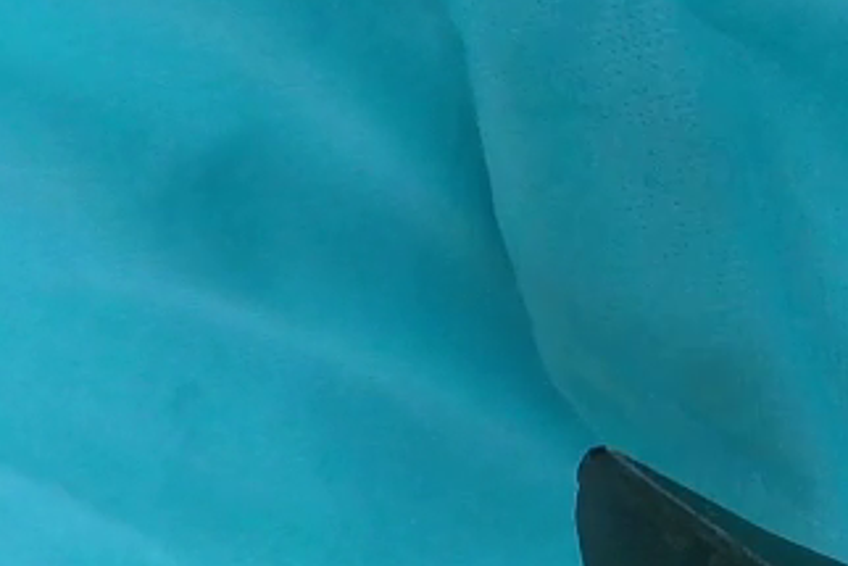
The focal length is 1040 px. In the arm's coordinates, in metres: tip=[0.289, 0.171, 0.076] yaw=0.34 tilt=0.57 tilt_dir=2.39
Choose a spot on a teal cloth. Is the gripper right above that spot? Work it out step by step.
Teal cloth: at (291, 122)
Going straight down, the gripper lands at: (369, 327)
Offset right in the picture ≈ -0.016 m
Offset up in the picture ≈ 0.040 m
Picture right, in the arm's axes = (cos(yaw), sin(yaw)) = (cos(0.34), sin(0.34)) = (0.943, 0.333)
Picture up, in the arm's axes = (-sin(yaw), cos(yaw)) = (-0.333, 0.943)
Move = offset right × picture right + offset up × picture up = -0.016 × (0.943, 0.333) + 0.040 × (-0.333, 0.943) = (-0.028, 0.032) m
New position = tip + move = (0.289, 0.171) + (-0.028, 0.032) = (0.261, 0.203) m
Length of the move = √((-0.028)² + 0.032²) = 0.043 m
Lined up (within 0.02 m)? 0.043 ≥ 0.02, so no
